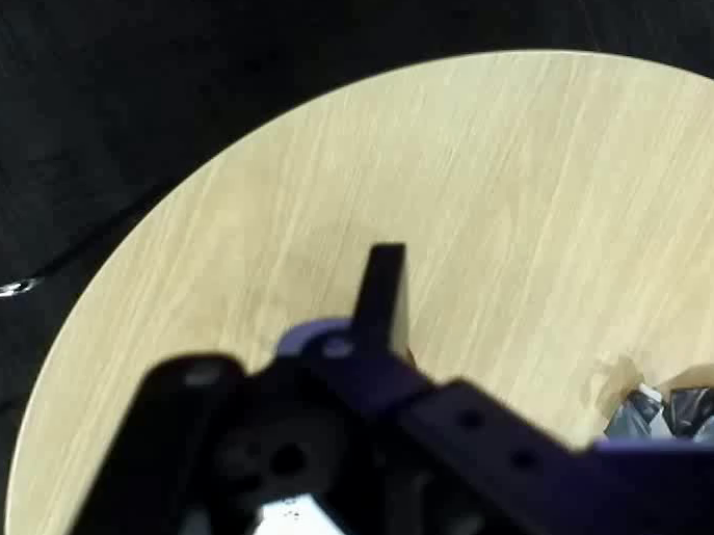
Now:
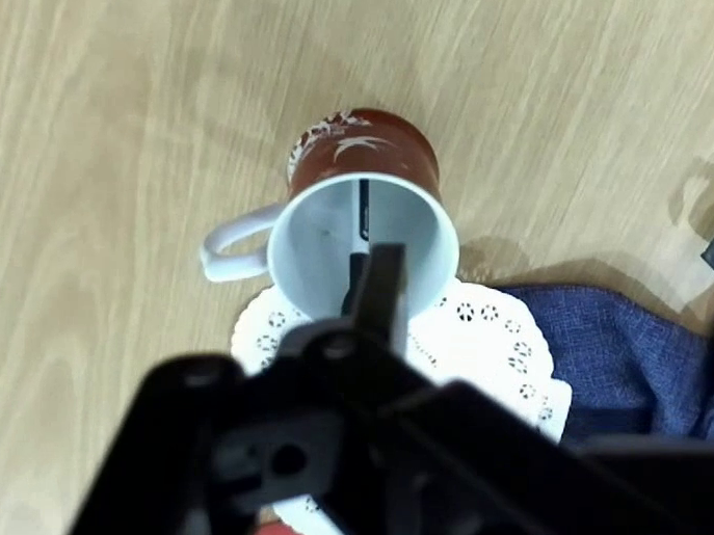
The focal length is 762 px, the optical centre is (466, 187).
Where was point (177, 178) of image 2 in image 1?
hidden
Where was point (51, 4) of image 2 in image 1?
[170, 263]
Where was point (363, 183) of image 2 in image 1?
hidden
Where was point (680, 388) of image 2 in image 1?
out of view
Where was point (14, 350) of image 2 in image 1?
hidden
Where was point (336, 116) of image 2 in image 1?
hidden
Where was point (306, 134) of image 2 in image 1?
hidden
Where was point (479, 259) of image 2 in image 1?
hidden
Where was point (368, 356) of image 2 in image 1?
on the gripper
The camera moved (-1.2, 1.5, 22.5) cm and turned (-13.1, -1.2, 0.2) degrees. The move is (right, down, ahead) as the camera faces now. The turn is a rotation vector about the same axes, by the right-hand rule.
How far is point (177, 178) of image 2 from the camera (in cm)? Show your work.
Same point in image 1: hidden, so can't triangulate
Depth by eye ≈ 44.1 cm
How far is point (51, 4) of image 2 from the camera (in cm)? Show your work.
Same point in image 1: (170, 263)
Lens distortion: small
Corrected for the turn = (170, 263) rotated by (13.1, 1.2, -0.2) degrees = (187, 89)
Disparity in x = 187 - 51 = 136 px
Pixels from centre = 187 - 466 = -279 px
Depth = (focal length * move right - pixels from centre * move ahead) / disparity = (762 * (-1.2) - (-279) * 22.5) / 136 = (-914.4 - (-6277.5)) / 136 = 5363.1 / 136 = 39.4 cm
